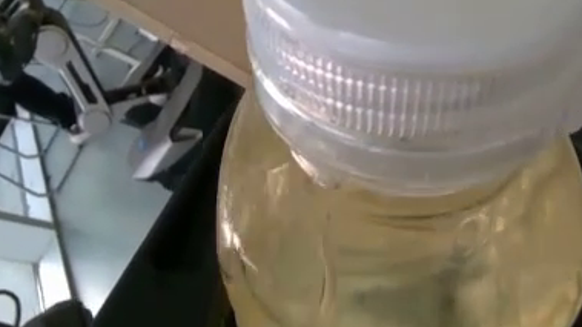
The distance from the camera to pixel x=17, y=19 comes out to 151 cm.
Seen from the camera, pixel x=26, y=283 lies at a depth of 276 cm.
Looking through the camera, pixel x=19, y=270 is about 280 cm away.
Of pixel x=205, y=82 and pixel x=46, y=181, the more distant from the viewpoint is pixel x=46, y=181.
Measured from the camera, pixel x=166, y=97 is 198 cm away.
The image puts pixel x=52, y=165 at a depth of 324 cm.
